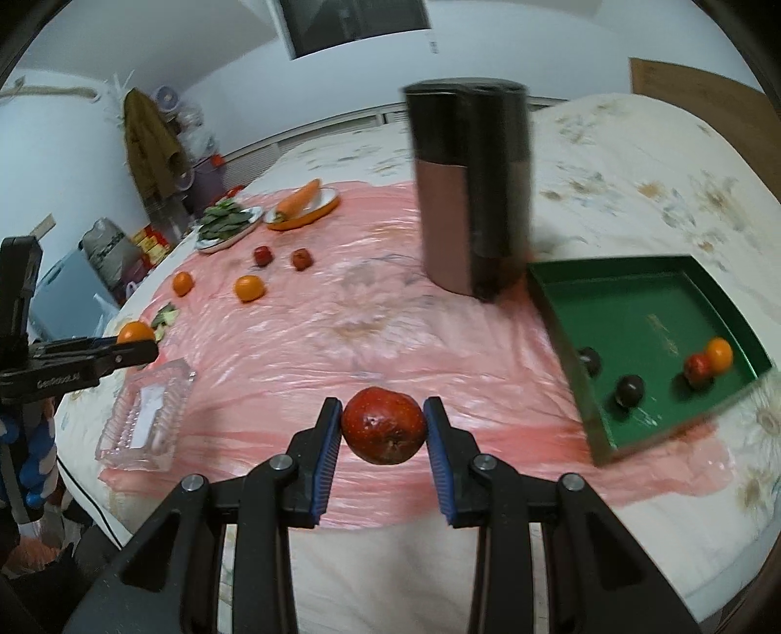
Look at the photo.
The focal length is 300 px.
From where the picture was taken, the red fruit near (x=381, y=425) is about 10.0 cm away.
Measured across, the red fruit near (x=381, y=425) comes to 3.2 cm.
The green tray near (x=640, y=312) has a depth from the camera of 24.8 cm.
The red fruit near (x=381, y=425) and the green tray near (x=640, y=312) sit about 33.2 cm from each other.
